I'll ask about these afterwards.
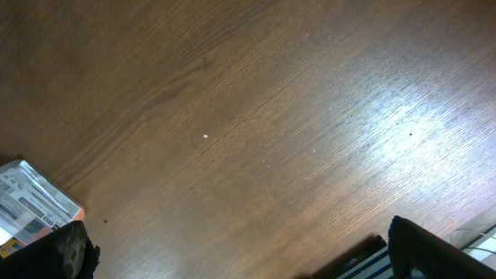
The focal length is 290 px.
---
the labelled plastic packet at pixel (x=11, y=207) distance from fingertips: 0.304 m
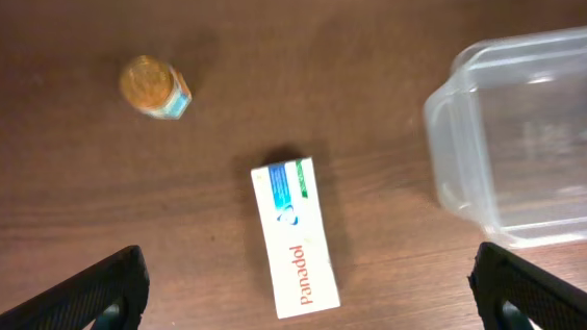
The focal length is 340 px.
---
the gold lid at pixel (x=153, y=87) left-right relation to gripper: Left
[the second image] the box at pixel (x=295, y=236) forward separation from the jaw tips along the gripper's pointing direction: 0.138 m
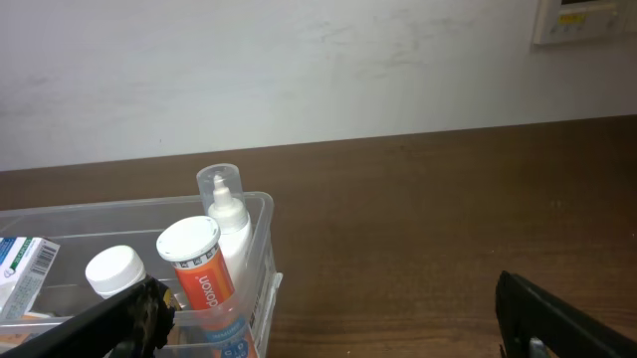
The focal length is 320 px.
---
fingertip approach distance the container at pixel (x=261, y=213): 0.160 m
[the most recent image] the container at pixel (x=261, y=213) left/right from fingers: Left by 0.046 m
